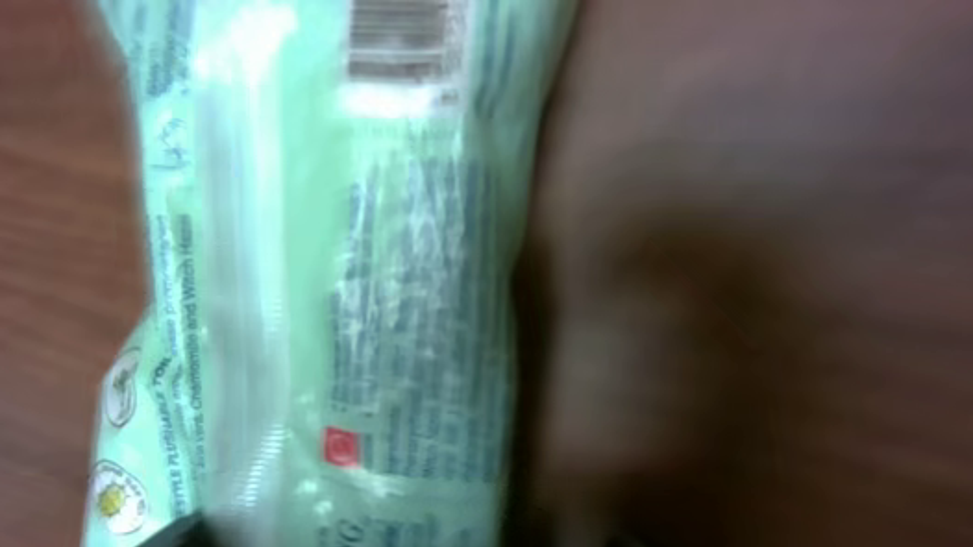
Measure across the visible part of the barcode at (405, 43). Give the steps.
Real size ≈ 1.4 cm
Opposite edges: (350, 43), (463, 43)
Size in the image = 463 − 350 = 113 px
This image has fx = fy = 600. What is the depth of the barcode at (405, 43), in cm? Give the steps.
Distance from the camera = focal length × real size / size in the image = 600 × 1.4 / 113 = 7.4 cm
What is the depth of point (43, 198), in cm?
13.5
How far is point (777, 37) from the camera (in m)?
0.08
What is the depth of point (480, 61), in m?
0.08
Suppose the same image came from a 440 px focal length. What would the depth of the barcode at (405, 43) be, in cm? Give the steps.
Distance from the camera = focal length × real size / size in the image = 440 × 1.4 / 113 = 5.5 cm
